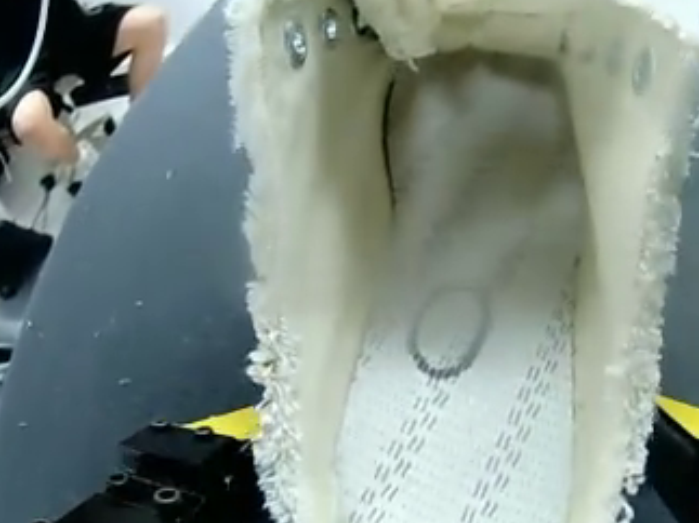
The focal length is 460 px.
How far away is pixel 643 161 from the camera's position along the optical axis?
2.73 inches

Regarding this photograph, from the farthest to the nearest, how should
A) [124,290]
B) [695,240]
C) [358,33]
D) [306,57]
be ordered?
[124,290] > [695,240] > [358,33] > [306,57]

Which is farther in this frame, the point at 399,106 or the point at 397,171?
the point at 399,106

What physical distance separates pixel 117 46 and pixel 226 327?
133.5 cm

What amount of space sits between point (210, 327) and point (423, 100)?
131mm

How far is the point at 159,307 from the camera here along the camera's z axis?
166 millimetres

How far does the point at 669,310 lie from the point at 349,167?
0.119m

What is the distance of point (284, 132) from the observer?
90 mm

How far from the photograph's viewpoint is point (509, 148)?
0.169 metres

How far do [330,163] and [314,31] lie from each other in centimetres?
3.3

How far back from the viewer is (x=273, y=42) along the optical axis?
84mm

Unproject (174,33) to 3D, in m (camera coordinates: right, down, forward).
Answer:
(-0.760, -0.869, 1.582)

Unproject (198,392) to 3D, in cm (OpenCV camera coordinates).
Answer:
(-5.3, 4.3, 14.4)

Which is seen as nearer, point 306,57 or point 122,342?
point 306,57

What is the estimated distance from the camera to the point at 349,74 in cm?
12.0

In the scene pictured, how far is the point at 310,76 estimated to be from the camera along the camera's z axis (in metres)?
0.099

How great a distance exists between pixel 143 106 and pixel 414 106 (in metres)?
0.176

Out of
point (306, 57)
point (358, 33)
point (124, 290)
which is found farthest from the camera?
point (124, 290)

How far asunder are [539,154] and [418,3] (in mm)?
78

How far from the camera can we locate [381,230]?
0.477ft

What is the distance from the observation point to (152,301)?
0.553 ft

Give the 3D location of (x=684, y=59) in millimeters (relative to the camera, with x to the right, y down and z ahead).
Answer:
(55, -35, 56)

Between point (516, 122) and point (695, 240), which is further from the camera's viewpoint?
point (516, 122)
